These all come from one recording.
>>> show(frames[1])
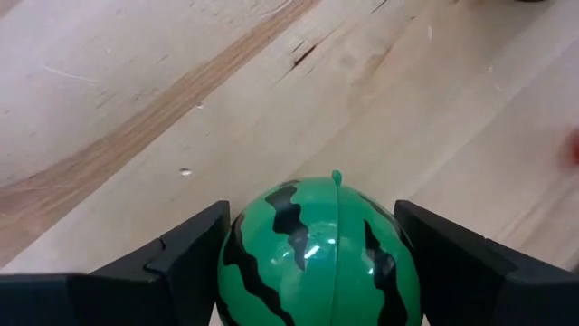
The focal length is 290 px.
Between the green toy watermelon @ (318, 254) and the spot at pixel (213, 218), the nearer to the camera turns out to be the green toy watermelon @ (318, 254).
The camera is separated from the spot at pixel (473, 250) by 69 millimetres.
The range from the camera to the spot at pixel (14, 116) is 97 millimetres.
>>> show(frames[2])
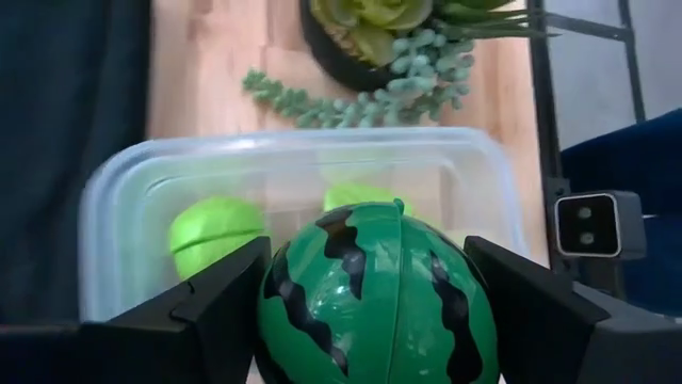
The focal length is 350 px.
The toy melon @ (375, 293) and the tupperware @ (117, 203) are 96 millimetres apart.
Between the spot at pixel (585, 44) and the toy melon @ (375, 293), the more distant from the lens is the spot at pixel (585, 44).
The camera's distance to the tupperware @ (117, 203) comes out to 116 millimetres.
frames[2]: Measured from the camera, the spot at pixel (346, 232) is 80 millimetres away.
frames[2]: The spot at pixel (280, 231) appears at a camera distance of 214 millimetres.
